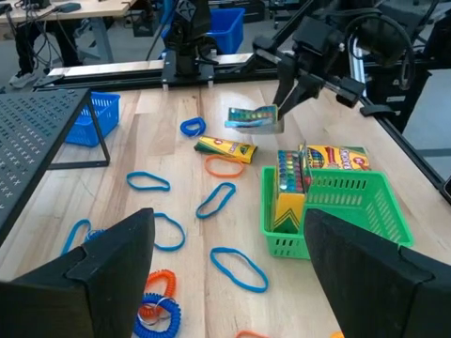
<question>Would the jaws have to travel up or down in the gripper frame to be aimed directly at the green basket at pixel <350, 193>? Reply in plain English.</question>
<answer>To aim directly at the green basket at pixel <350, 193>, the end effector must shift, in its own frame, down.</answer>
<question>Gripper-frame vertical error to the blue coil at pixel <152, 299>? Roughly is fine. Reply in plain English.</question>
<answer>The TCP, moving up or down in gripper coordinates to center on the blue coil at pixel <152, 299>, needs to go 0.18 metres down.</answer>
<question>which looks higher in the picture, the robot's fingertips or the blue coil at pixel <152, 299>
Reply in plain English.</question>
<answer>In the picture, the robot's fingertips appear higher than the blue coil at pixel <152, 299>.</answer>
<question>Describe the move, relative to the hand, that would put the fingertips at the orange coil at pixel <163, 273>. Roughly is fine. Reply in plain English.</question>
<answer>The fingertips need to go 0.06 metres left, 0.18 metres down and 0.19 metres forward.</answer>
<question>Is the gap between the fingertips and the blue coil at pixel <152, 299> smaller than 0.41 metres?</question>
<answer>Yes</answer>
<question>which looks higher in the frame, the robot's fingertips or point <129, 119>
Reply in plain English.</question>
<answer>Point <129, 119> is higher in the frame.</answer>
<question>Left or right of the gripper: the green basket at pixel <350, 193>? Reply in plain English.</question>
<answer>Right, that's it.</answer>
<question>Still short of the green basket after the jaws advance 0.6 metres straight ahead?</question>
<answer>No</answer>
